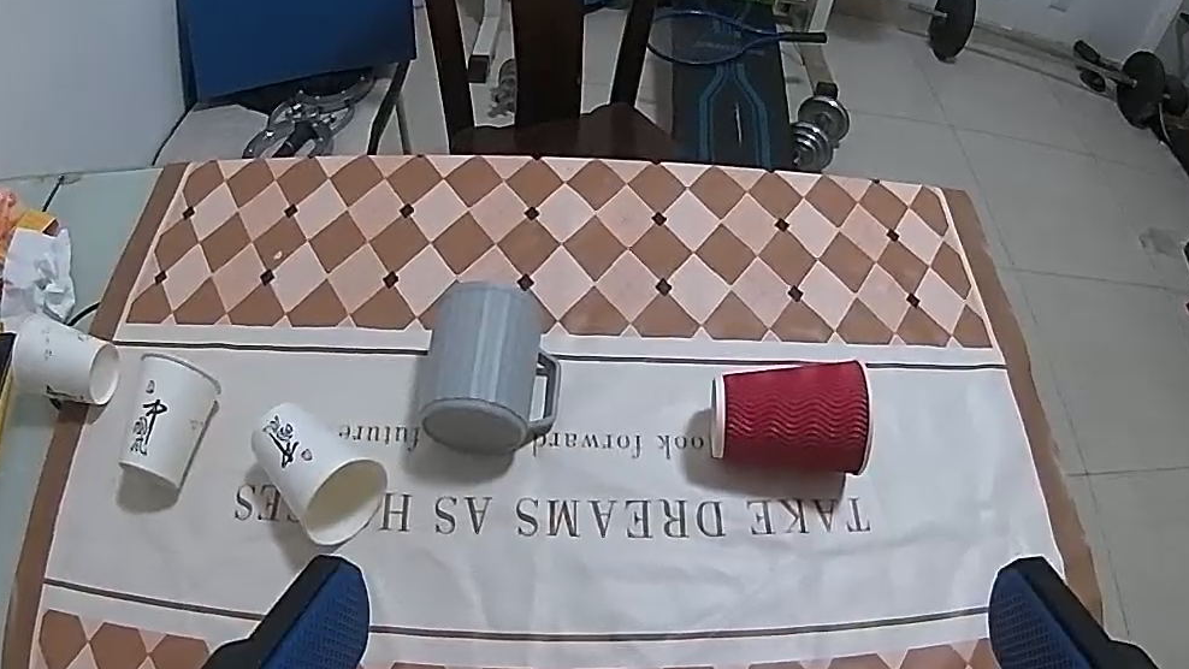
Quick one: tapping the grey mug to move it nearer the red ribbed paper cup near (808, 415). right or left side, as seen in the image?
left
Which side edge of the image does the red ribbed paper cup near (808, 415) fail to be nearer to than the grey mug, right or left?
left
